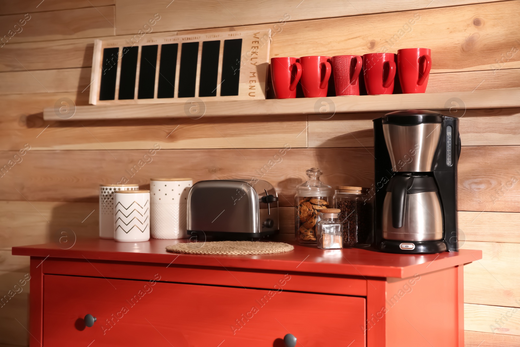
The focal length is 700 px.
Quick one: the woven round placemat or the textured white canister at 169,207, which is bigger? Answer in a sentence.
Going by longest dimension, the larger of the woven round placemat and the textured white canister at 169,207 is the woven round placemat.
Need to know how long the glass jar with cookies at 310,205 is before moving on. In meters, please. Answer in a sentence.
End to end, the glass jar with cookies at 310,205 spans about 0.20 m.
Now determine: the woven round placemat or the textured white canister at 169,207, which is farther from the camera? Answer in a sentence.
Given the woven round placemat and the textured white canister at 169,207, the farther one from the lens is the textured white canister.
What is the distance between the camera and the glass jar with cookies at 310,205? In meters, please. Answer in a sentence.
Along the camera's viewing axis, the glass jar with cookies at 310,205 is 1.85 m out.
I need the width of the stainless steel carafe. In meters, please. Answer in a sentence.
The span of the stainless steel carafe from edge to edge is 0.16 m.
